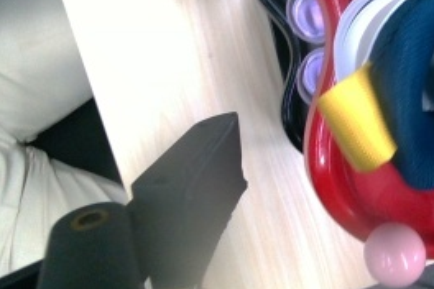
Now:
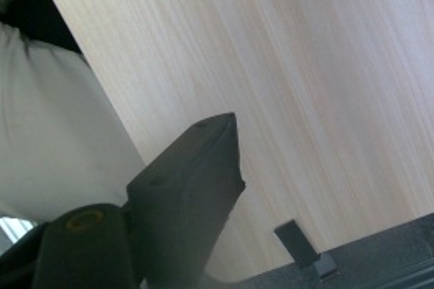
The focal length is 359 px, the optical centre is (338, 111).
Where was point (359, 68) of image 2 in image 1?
[287, 221]
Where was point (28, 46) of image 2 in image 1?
[56, 170]
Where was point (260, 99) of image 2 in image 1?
[231, 235]
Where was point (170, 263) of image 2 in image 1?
on the gripper
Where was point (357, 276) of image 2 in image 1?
out of view
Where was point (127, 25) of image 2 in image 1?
hidden
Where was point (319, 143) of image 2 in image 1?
[261, 261]
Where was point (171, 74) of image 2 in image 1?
hidden
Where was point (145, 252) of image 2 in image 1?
on the gripper
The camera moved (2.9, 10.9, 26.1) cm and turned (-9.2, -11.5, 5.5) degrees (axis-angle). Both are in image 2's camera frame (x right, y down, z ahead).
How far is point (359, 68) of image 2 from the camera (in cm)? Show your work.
In image 1: (287, 221)
Lens distortion: small
Without the rotation = (287, 221) rotated by (9.2, 11.5, -5.5) degrees = (368, 161)
Shift in y = 161 - 68 = 93 px
Pixels from centre = 161 - 111 = 50 px
Depth = (focal length * move down - pixels from centre * move ahead) / shift = (359 * 10.9 - 50 * 26.1) / 93 = (3913.1 - 1305) / 93 = 2608.1 / 93 = 28.0 cm
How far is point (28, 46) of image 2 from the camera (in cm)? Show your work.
In image 1: (56, 170)
Lens distortion: small
Without the rotation = (56, 170) rotated by (9.2, 11.5, -5.5) degrees = (164, 128)
Shift in x = 164 - 28 = 136 px
Pixels from centre = 164 - 338 = -174 px
Depth = (focal length * move right - pixels from centre * move ahead) / shift = (359 * 2.9 - (-174) * 26.1) / 136 = (1041.1 - (-4541.4)) / 136 = 5582.5 / 136 = 41.0 cm
